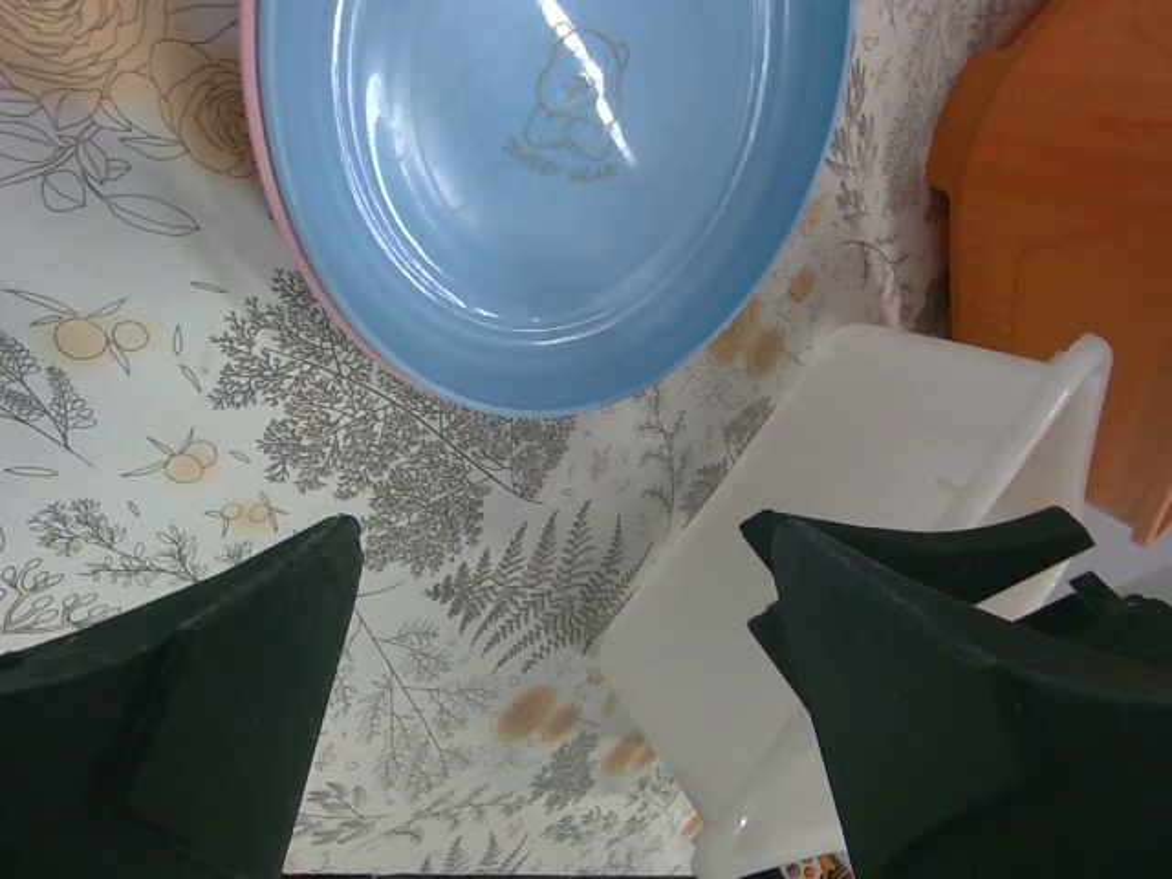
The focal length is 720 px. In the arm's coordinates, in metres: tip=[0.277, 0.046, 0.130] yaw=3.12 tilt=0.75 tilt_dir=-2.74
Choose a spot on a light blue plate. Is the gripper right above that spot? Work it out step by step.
Light blue plate: at (539, 193)
Where the gripper would land: (328, 344)
Gap right in the picture ≈ 0.071 m
Gap up in the picture ≈ 0.038 m
Picture right, in the arm's axes = (cos(yaw), sin(yaw)) = (cos(3.12), sin(3.12)) = (-1.000, 0.022)
Picture up, in the arm's axes = (-sin(yaw), cos(yaw)) = (-0.022, -1.000)
Move = gap right × picture right + gap up × picture up = 0.071 × (-1.000, 0.022) + 0.038 × (-0.022, -1.000) = (-0.072, -0.036) m
New position = tip + move = (0.277, 0.046) + (-0.072, -0.036) = (0.205, 0.010) m
Length of the move = √((-0.072)² + (-0.036)²) = 0.080 m
Lined up (within 0.02 m)? 0.080 ≥ 0.02, so no
